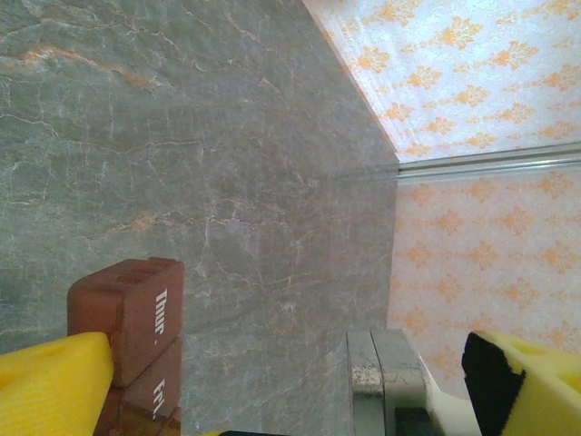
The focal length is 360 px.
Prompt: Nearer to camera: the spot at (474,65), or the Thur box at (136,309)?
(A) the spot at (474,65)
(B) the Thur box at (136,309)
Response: (B)

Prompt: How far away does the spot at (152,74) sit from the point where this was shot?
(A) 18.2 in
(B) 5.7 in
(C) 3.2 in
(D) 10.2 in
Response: (D)

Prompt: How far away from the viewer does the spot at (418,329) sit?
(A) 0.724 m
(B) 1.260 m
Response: (A)

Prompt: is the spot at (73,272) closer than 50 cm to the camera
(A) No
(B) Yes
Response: (B)

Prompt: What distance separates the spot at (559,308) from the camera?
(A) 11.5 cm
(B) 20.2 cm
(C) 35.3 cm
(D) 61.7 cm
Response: (D)

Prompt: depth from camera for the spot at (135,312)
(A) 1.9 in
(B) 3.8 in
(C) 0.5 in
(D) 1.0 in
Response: (B)

